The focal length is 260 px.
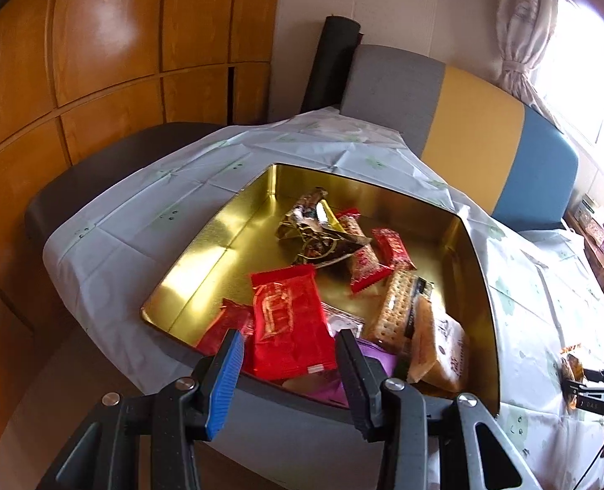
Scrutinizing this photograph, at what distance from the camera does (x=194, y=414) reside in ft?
0.19

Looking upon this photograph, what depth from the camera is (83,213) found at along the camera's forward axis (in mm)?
299

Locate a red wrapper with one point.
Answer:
(290, 321)

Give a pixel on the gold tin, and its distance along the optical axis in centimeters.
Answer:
(210, 242), 23.8 centimeters

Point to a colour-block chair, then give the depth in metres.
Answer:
(461, 113), 0.758 metres

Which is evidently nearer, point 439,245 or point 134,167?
point 439,245

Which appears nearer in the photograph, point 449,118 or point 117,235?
point 117,235

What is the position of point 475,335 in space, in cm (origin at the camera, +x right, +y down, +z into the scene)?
(16.6, 8.1, 19.1)

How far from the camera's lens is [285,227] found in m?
0.28

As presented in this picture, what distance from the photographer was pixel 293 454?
13.7 cm

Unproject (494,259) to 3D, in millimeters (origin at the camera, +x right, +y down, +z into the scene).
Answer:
(306, 16, 324)

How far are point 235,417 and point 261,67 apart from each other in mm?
1452

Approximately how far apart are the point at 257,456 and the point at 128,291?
0.20 m

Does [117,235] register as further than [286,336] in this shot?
Yes

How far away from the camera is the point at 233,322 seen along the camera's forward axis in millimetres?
182

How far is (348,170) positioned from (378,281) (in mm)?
278

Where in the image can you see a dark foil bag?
(319,234)

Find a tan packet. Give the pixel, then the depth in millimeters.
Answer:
[440, 351], 153 millimeters

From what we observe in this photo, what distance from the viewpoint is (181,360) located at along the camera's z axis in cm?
17.5

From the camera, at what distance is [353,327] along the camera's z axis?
0.20 meters

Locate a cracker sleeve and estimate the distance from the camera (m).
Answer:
(394, 309), 0.208 m

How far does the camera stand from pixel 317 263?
0.825 feet

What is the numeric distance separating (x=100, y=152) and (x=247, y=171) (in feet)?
1.54
